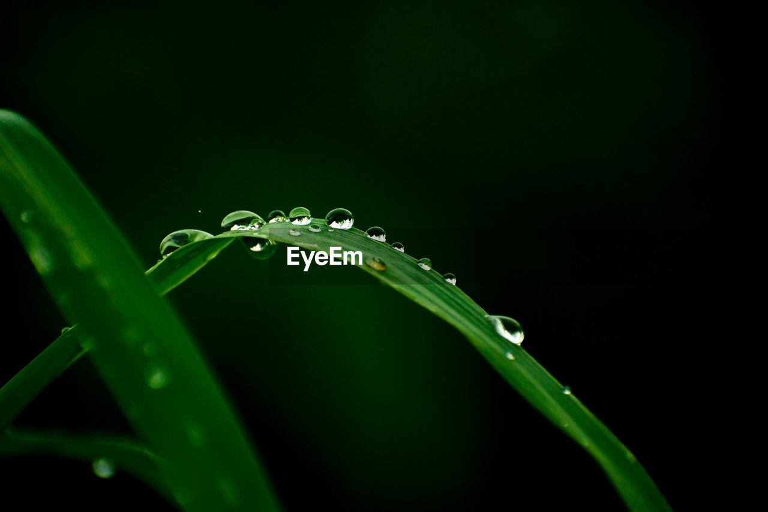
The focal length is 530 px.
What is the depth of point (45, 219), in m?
0.040
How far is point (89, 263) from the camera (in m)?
0.039
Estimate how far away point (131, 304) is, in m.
0.038
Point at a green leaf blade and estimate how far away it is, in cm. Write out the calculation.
Position in the image: (482, 338)
Endpoints: (278, 223), (666, 503)
Span in the image = √((666 − 278)² + (503 − 223)²) = 478 px
Actual span ≈ 4.3 cm
Depth = focal length × actual span ÷ span in the image = 530 × 4.3 ÷ 478 = 4.8 cm
